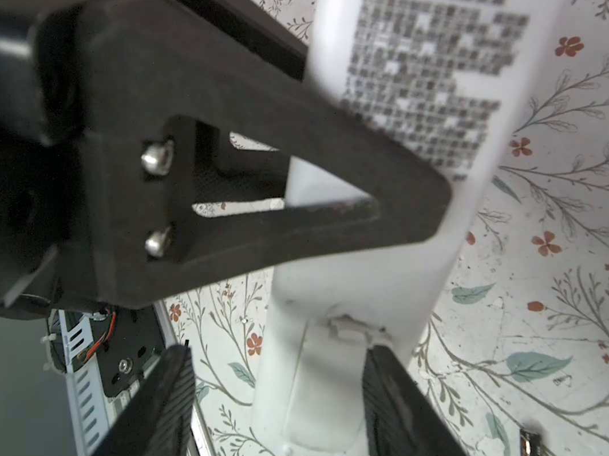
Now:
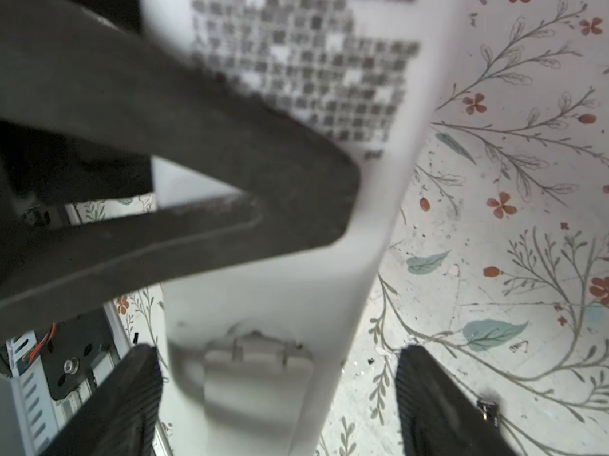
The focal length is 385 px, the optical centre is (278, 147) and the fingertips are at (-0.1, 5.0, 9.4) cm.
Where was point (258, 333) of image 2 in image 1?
[348, 316]
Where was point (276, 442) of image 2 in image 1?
[348, 420]
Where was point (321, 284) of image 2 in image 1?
[408, 276]
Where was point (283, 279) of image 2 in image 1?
[378, 267]
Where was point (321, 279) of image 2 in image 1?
[410, 271]
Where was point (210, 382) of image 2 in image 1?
[307, 353]
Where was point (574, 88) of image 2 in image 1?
out of view
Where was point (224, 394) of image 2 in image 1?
[315, 366]
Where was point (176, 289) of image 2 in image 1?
[291, 269]
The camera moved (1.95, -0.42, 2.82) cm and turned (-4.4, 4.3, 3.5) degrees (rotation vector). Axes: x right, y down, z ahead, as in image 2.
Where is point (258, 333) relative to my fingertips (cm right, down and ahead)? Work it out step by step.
Match in image 1: (348, 316)
Lens distortion: small
With the camera's turn undone = (348, 316) rotated by (4.4, -4.3, -3.5) degrees = (326, 277)
Shift in x = 326 - 258 = 68 px
Pixels from centre = 326 - 278 = 48 px
Depth = (focal length · move right - pixels from centre · move ahead) / shift = (385 · 1.95 - 48 · 2.82) / 68 = (750.75 - 135.36) / 68 = 615.39 / 68 = 9.0 cm
Right of the camera ≈ -0.5 cm
Down from the camera ≈ 4.1 cm
Offset = (right, down, depth) - fingertips = (-0.5, 4.1, 9.0) - (-0.1, 5.0, 9.4) = (-0.4, -0.9, -0.4) cm
Would closing now pinch that exact spot? maybe
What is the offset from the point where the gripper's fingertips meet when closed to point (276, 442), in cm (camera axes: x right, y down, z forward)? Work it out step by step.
Match in image 1: (348, 420)
Lens distortion: small
With the camera's turn undone = (348, 420) rotated by (4.4, -4.3, -3.5) degrees = (330, 371)
Shift in y = 371 - 442 = -71 px
Pixels from centre = 371 - 147 = 224 px
Depth = (focal length · move down - pixels from centre · move ahead) / shift = (385 · (-0.42) - 224 · 2.82) / (-71) = (-161.7 - 631.68) / (-71) = -793.38 / (-71) = 11.2 cm
Right of the camera ≈ -0.1 cm
Down from the camera ≈ 8.1 cm
Offset = (right, down, depth) - fingertips = (-0.1, 8.1, 11.2) - (-0.1, 5.0, 9.4) = (0.0, 3.1, 1.8) cm
Would closing now pinch that exact spot? no
